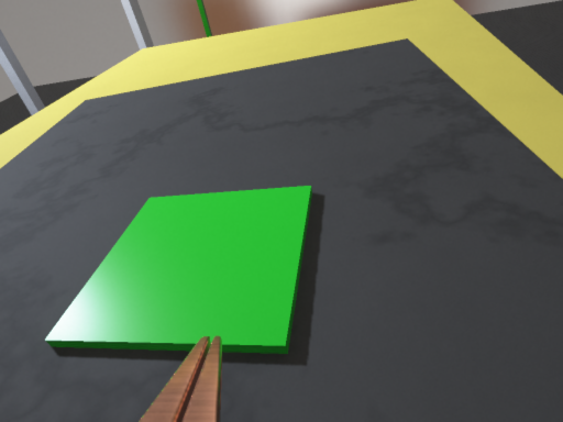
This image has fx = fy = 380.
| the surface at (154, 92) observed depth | 16.6 in. |
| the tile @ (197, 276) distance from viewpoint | 6.3 in. |
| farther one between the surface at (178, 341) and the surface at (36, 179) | The surface at (36, 179). |
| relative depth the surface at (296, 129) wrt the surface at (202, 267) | 4.3 in. |
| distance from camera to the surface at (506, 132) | 8.5 in. |
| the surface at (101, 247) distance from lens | 7.8 in. |
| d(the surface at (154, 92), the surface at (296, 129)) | 8.8 in. |
